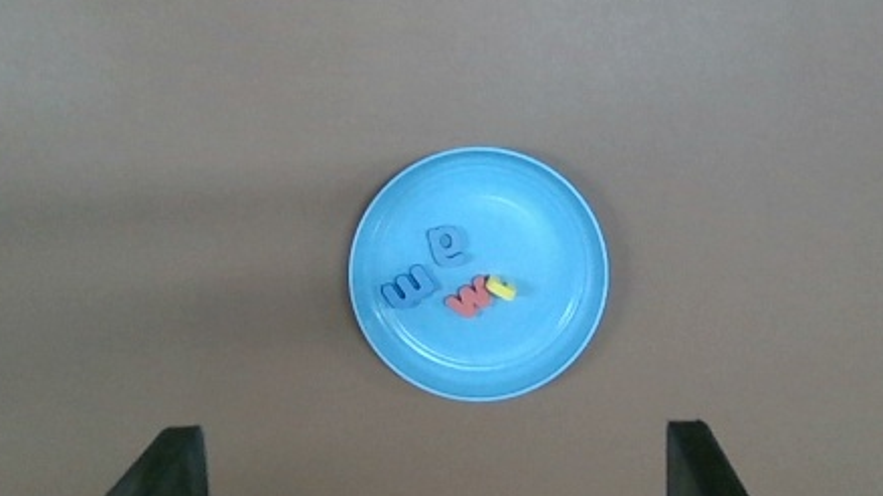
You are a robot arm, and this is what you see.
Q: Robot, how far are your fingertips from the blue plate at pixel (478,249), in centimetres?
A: 44.9 cm
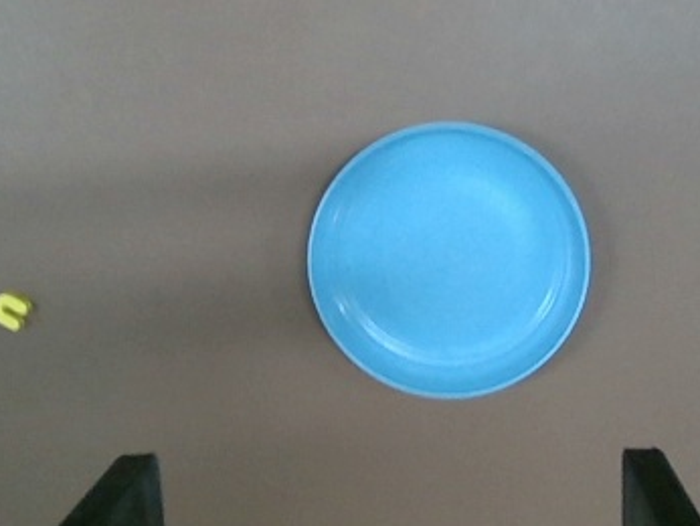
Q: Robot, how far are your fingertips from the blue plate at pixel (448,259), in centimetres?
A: 40.4 cm
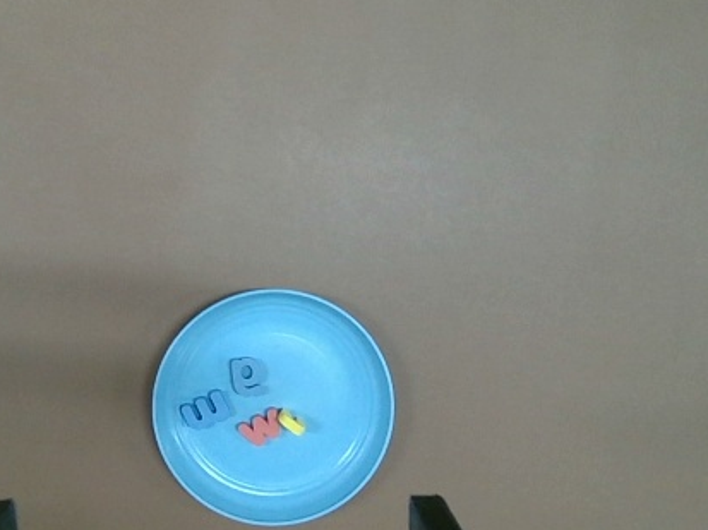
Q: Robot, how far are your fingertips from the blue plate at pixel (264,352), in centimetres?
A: 39.4 cm
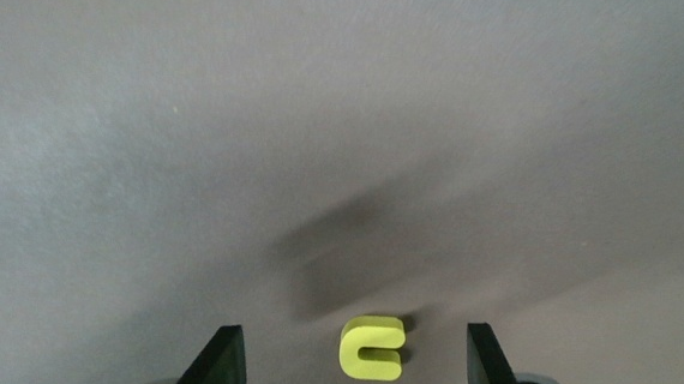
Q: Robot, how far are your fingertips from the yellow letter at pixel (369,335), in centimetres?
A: 0.9 cm
